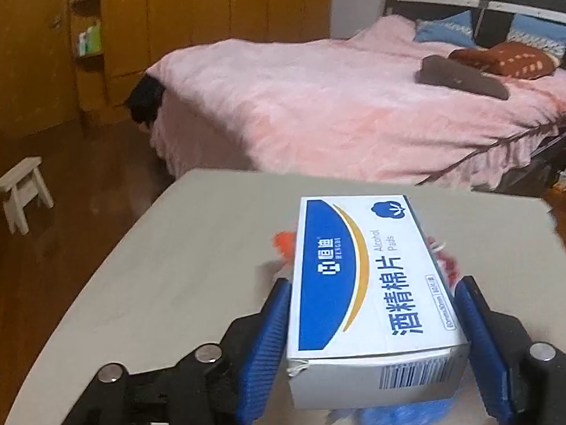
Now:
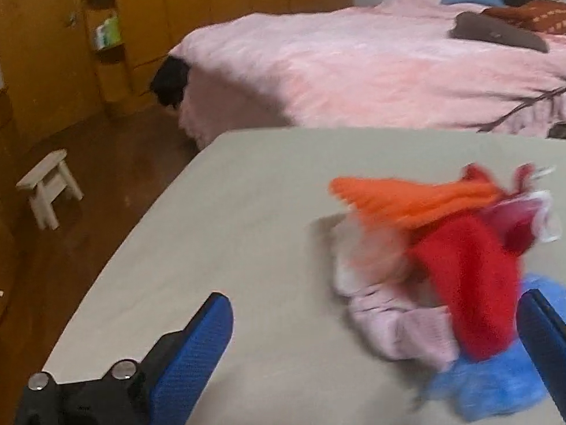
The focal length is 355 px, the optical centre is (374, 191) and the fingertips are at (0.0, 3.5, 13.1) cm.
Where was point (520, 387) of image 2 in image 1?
[409, 413]
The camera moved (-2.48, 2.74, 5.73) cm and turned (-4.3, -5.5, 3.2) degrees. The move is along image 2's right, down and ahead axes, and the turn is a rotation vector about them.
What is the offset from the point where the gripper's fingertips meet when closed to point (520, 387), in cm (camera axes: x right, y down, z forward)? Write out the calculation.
Match in image 1: (409, 413)
Lens distortion: too large to triangulate
Estimated depth ≈ 15.5 cm
Right of the camera ≈ 7.7 cm
Down from the camera ≈ 10.3 cm
From the fingertips = (right, down, depth) − fingertips = (7.7, 10.3, 15.5) − (0.0, 3.5, 13.1) = (7.7, 6.8, 2.4) cm
Is that point where the fingertips would close? no
